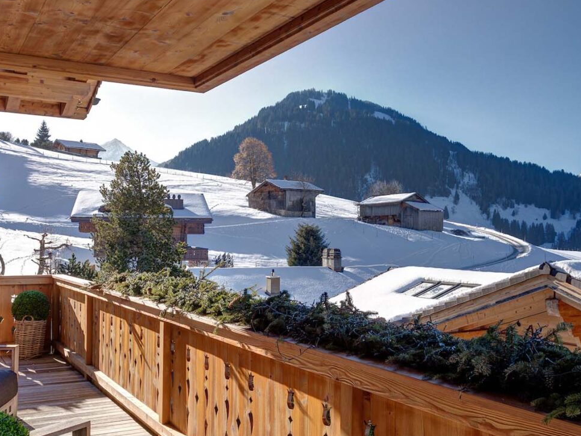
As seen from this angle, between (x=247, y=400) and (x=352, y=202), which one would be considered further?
(x=352, y=202)

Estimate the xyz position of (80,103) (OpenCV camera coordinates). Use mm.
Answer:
(-1522, -822, 4422)

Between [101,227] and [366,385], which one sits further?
[101,227]

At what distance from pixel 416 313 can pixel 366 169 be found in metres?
66.2

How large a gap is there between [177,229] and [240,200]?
60.0 feet

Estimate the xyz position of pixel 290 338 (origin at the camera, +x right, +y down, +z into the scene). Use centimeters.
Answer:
(0, 54, 269)

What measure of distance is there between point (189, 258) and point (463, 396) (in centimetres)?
3227

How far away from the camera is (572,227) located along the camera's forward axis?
41.6 meters

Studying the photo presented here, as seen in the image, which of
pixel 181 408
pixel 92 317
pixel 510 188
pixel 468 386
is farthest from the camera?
pixel 510 188

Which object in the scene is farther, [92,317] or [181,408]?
[92,317]

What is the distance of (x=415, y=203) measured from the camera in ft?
145

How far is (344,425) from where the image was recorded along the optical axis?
247cm

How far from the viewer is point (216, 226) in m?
40.1

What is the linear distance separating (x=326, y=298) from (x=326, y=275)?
20.1 metres

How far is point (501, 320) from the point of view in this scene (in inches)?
208

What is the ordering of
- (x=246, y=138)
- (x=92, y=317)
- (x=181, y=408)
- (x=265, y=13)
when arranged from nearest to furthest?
(x=265, y=13), (x=181, y=408), (x=92, y=317), (x=246, y=138)

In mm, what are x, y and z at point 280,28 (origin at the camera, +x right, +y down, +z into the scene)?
(-49, -902, 2933)

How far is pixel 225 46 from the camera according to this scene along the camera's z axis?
3.18 metres

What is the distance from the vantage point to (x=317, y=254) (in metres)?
29.6

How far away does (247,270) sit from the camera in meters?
28.4

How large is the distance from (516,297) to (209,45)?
13.5 ft

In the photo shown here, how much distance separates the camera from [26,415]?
4867 mm

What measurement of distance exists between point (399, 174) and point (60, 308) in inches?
2576
